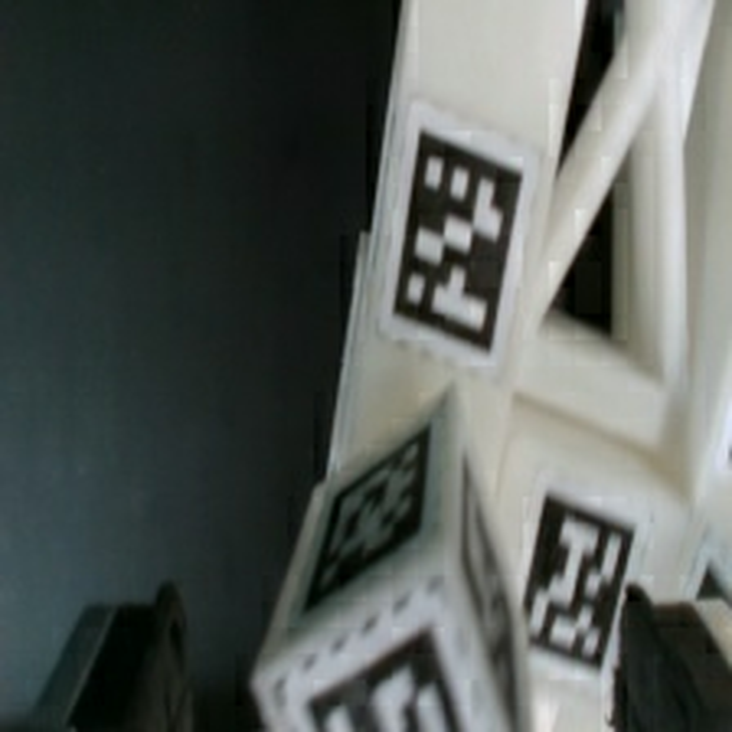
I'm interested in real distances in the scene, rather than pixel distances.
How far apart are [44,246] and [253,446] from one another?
3.43 inches

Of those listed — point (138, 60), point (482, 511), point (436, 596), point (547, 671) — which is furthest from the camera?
point (138, 60)

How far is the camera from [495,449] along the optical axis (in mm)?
104

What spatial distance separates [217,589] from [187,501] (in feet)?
0.082

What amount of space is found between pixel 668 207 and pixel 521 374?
35mm

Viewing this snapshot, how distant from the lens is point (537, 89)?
0.094 m

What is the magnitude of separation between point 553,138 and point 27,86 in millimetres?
182

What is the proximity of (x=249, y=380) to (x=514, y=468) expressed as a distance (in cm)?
12.5

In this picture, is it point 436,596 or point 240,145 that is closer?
point 436,596

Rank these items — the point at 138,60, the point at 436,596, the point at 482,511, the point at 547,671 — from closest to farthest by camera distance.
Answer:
the point at 436,596 → the point at 482,511 → the point at 547,671 → the point at 138,60

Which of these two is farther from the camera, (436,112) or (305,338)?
(305,338)

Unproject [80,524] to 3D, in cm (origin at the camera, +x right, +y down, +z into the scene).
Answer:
(-11.8, 3.8, 21.1)

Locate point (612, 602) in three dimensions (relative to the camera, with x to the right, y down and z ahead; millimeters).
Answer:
(52, 29, 111)

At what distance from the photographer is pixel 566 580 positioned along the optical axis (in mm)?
109

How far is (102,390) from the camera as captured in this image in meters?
0.202

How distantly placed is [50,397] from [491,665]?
193 mm

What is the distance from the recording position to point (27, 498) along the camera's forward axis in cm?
20.8

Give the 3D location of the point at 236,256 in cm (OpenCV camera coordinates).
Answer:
(-5.1, -2.2, 19.5)

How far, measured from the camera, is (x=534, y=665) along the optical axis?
112mm

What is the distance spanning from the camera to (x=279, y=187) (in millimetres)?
192

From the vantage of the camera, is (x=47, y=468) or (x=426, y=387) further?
(x=47, y=468)

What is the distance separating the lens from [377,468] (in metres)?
0.091

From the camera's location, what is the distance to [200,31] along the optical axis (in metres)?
0.182
